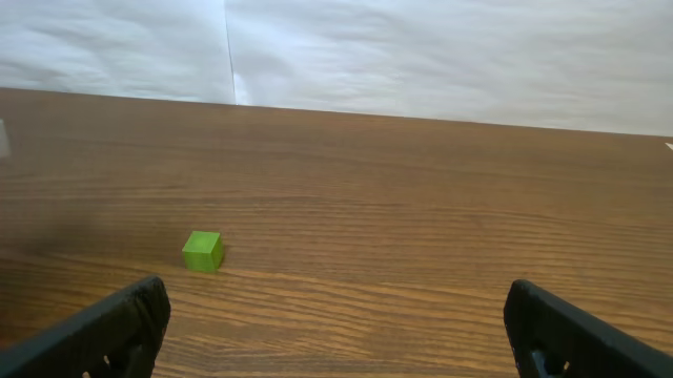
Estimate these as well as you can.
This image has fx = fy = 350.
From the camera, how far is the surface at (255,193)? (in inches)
16.8 inches

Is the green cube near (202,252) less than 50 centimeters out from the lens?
yes

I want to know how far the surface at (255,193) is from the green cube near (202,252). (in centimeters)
13.0 centimeters

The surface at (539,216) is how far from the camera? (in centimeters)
41.5 centimeters

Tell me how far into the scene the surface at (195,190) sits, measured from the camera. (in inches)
16.7 inches

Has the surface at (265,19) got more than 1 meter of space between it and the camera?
no

